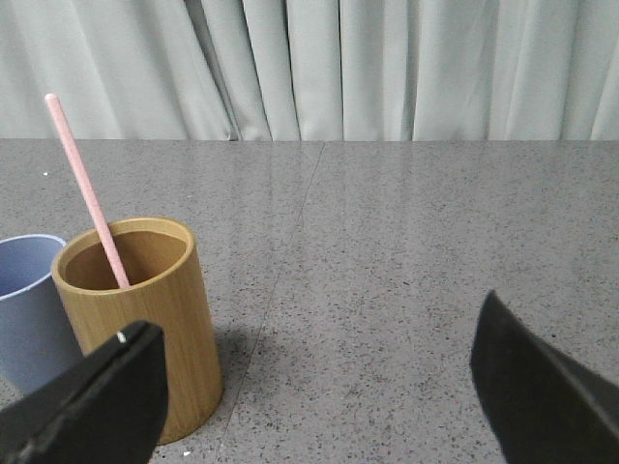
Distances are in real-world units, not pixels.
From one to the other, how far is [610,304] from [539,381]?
0.389 m

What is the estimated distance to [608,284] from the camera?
0.428 m

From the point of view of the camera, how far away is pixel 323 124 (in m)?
0.757

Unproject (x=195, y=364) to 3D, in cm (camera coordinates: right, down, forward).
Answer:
(-7.0, 9.2, 30.5)

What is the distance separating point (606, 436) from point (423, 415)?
28.0 cm

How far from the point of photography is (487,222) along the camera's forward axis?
0.529 meters

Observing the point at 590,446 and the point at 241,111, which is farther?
the point at 241,111

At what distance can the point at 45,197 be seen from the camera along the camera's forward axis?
2.130 feet

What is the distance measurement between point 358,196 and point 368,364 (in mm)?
272

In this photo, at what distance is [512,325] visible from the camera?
0.336 feet

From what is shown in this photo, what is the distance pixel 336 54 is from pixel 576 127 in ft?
1.208

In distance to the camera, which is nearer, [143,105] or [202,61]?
[202,61]

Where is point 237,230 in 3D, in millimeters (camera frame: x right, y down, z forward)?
(-79, 11, 547)

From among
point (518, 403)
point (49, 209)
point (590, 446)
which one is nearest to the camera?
point (590, 446)

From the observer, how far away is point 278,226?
0.548 m

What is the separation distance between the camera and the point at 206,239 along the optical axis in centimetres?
53.5

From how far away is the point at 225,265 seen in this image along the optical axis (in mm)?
489
